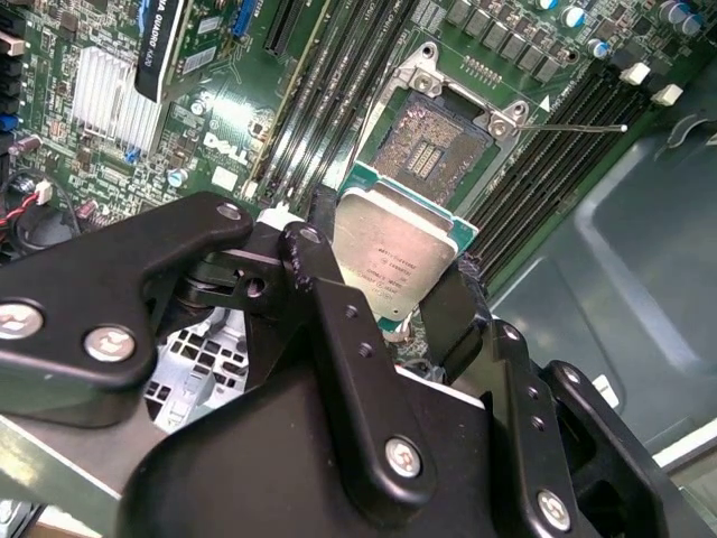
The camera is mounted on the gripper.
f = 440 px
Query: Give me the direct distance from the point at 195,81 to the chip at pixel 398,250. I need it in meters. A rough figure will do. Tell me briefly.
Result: 0.13 m
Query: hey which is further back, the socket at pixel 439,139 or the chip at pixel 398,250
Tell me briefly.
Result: Probably the socket.
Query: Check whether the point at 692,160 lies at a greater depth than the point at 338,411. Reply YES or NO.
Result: YES.
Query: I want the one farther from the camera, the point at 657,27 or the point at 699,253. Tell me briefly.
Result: The point at 657,27, by depth.
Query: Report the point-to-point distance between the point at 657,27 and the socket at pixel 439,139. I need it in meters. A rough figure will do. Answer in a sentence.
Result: It comes to 0.11 m.
